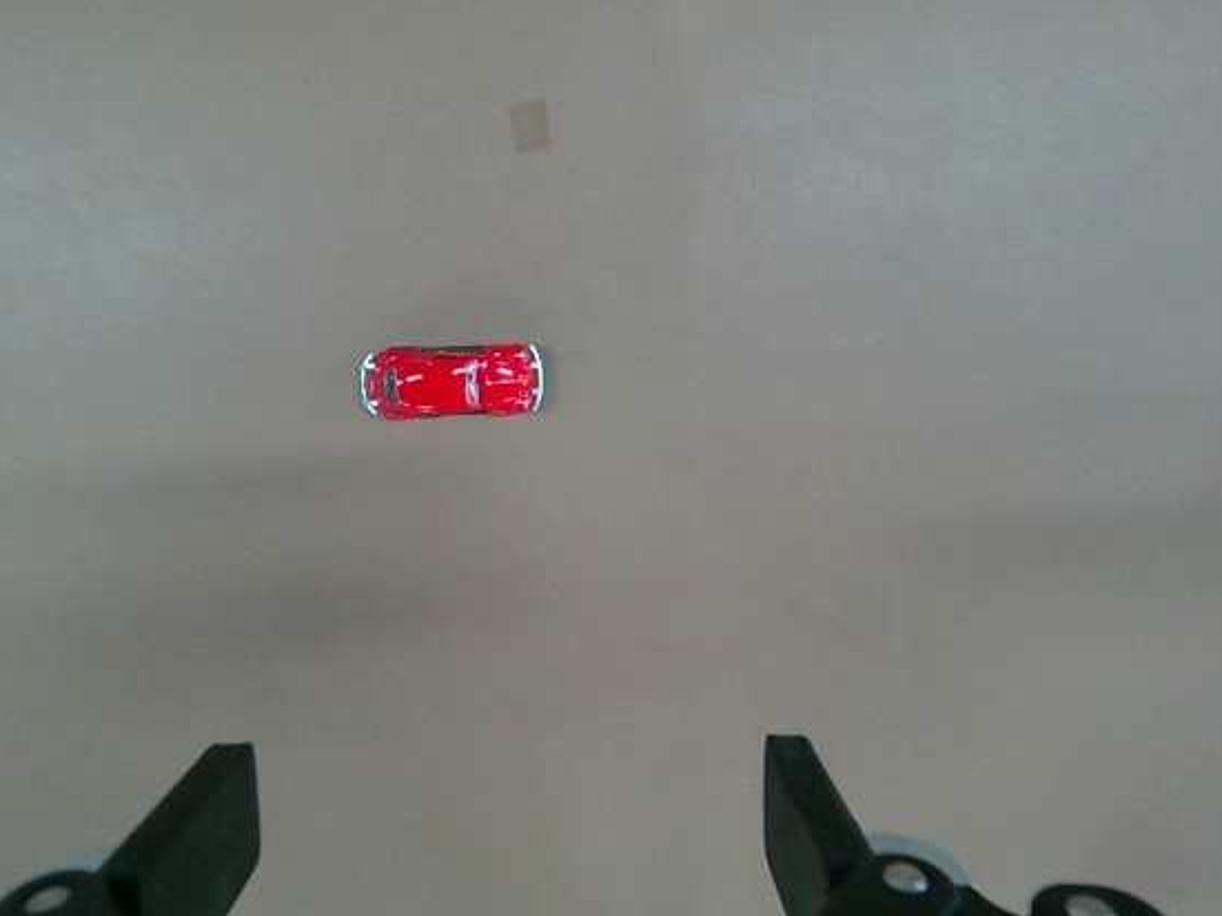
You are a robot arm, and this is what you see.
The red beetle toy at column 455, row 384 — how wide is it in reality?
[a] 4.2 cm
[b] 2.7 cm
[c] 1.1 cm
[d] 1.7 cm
[a]
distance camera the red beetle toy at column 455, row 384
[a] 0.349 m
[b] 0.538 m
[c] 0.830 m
[b]
